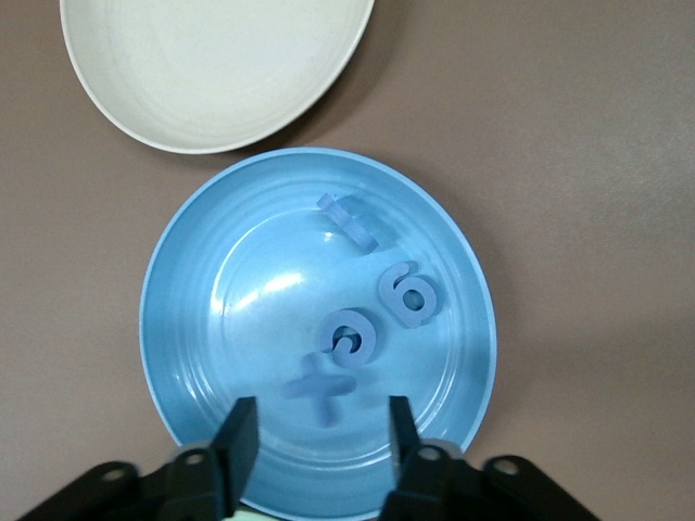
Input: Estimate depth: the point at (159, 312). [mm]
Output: The point at (159, 312) lies at roughly 253 mm from the camera.
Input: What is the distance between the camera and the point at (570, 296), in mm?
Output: The depth of the point at (570, 296) is 216 mm.
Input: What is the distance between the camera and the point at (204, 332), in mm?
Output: The estimated depth of the point at (204, 332) from the camera is 261 mm.
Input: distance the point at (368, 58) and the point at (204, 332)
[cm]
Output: The direct distance between the point at (368, 58) and the point at (204, 332) works out to 19.1 cm.
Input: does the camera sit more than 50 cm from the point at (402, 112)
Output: no
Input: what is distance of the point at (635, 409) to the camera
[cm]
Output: The distance between the lens and the point at (635, 409) is 20.9 cm.
